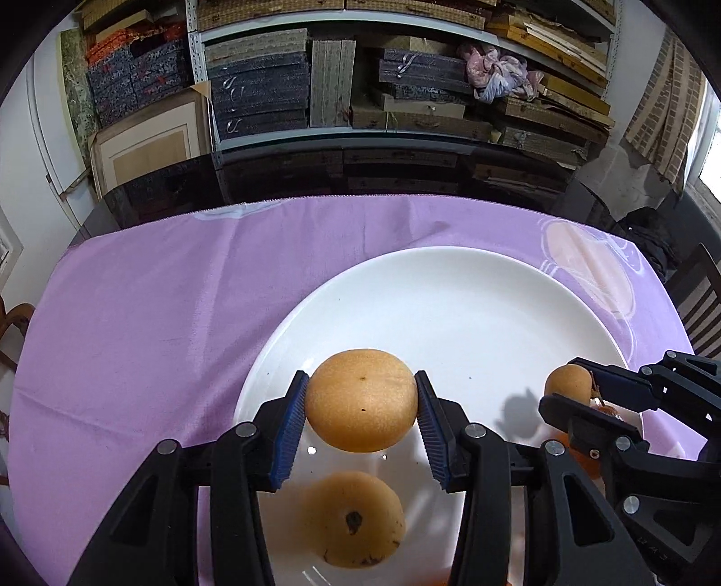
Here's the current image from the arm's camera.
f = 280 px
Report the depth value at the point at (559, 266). 0.230 m
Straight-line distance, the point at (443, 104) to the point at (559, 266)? 1.023 m
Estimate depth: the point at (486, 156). 1.076 m
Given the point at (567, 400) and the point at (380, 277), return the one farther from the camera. the point at (380, 277)
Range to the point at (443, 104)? 0.879 m
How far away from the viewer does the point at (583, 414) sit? 0.083 m
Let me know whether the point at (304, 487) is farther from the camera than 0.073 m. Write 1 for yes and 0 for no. 1
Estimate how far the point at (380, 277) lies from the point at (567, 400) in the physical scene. 0.126 m
